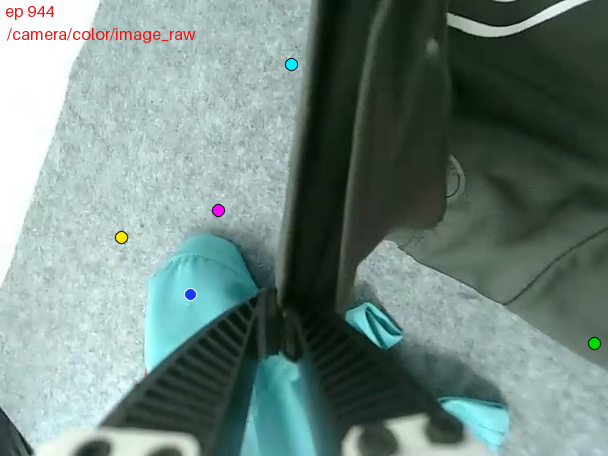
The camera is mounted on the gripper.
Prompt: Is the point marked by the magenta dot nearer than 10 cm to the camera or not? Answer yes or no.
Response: no

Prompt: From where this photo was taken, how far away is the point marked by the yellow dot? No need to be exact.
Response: 35 cm

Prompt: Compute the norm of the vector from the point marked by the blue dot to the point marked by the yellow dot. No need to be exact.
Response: 14 cm

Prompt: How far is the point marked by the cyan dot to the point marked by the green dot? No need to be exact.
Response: 22 cm

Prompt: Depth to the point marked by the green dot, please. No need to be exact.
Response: 20 cm

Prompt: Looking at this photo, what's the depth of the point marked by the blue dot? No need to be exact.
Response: 24 cm

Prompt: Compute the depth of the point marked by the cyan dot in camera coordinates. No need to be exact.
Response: 26 cm

